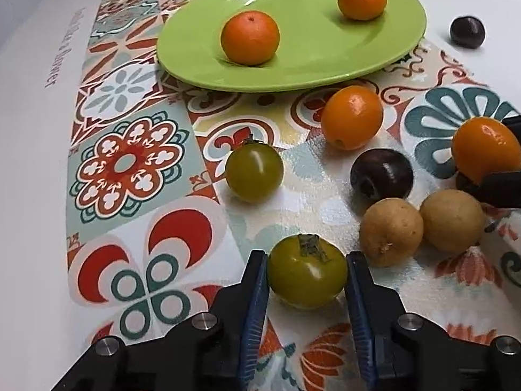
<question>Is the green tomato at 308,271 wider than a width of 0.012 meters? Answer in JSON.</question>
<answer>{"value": true}</answer>
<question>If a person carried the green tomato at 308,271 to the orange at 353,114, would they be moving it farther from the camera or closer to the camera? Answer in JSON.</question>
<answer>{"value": "farther"}</answer>
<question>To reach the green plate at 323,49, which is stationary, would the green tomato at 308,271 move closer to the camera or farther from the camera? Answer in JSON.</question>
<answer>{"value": "farther"}</answer>
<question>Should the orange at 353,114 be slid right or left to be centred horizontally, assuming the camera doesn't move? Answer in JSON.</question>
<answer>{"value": "left"}</answer>
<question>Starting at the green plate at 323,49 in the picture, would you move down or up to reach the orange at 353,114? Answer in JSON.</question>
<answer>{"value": "down"}</answer>
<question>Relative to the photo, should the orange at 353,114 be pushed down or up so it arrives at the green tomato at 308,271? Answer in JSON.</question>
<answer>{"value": "down"}</answer>
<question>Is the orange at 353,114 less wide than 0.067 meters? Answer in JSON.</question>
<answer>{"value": true}</answer>
